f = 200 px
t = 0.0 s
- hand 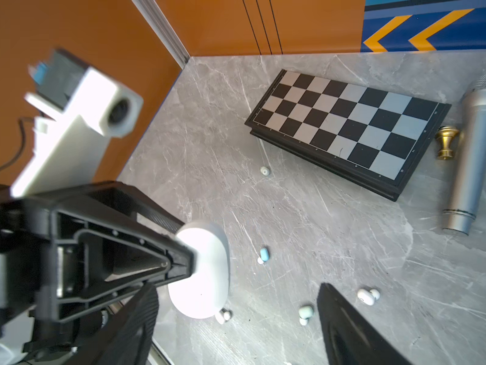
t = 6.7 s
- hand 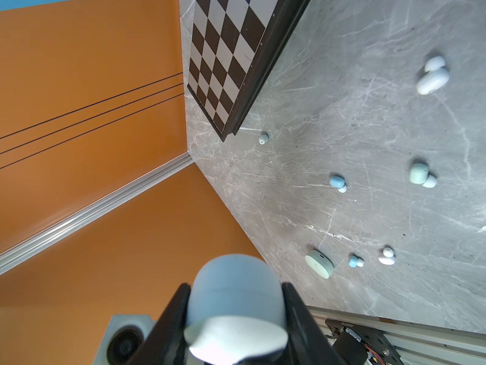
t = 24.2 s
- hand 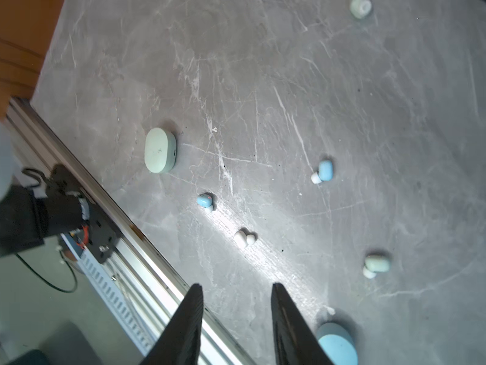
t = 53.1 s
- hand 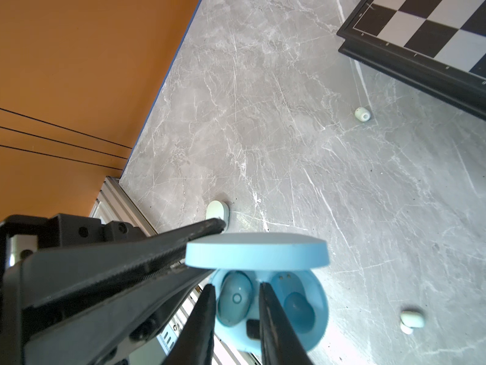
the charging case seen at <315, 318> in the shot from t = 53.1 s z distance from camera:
9.4 cm
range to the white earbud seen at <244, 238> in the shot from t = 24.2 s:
26.0 cm
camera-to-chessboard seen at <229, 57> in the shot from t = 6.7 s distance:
32.0 cm
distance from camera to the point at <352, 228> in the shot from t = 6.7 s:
34.8 cm
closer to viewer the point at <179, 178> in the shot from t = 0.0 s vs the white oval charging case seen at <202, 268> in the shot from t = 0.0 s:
The white oval charging case seen at <202, 268> in the shot from t = 0.0 s
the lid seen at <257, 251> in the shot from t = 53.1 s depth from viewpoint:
7.3 cm
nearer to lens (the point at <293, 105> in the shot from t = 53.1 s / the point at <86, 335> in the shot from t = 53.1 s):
The point at <86, 335> in the shot from t = 53.1 s
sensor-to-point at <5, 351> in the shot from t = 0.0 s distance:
30.0 cm
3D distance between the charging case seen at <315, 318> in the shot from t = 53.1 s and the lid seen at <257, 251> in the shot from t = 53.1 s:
4.9 cm
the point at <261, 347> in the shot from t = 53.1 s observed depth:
9.1 cm
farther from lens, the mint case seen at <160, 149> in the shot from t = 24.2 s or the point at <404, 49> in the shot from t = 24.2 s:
The mint case seen at <160, 149> in the shot from t = 24.2 s
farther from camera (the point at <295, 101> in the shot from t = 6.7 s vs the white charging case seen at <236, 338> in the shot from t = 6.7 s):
The point at <295, 101> in the shot from t = 6.7 s
